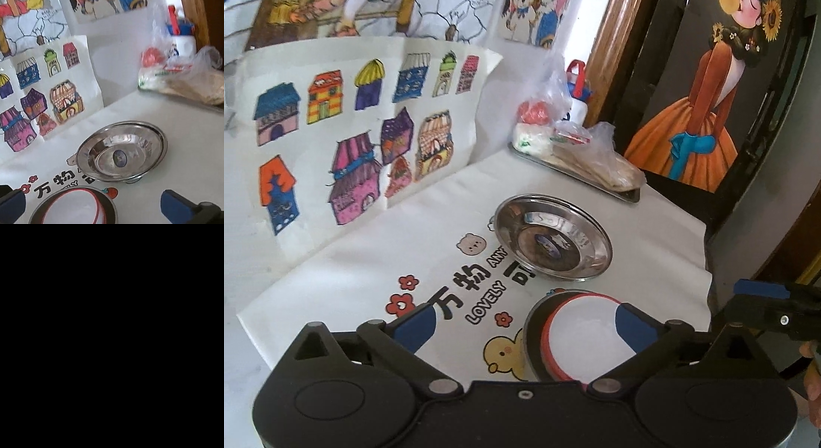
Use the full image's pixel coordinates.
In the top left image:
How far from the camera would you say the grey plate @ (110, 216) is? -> Approximately 23.5cm.
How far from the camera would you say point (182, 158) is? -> Approximately 36.4cm.
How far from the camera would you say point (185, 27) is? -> Approximately 57.3cm.
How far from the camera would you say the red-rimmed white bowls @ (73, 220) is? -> Approximately 23.7cm.
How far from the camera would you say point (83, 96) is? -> Approximately 56.0cm.
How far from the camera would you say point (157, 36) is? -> Approximately 58.4cm.
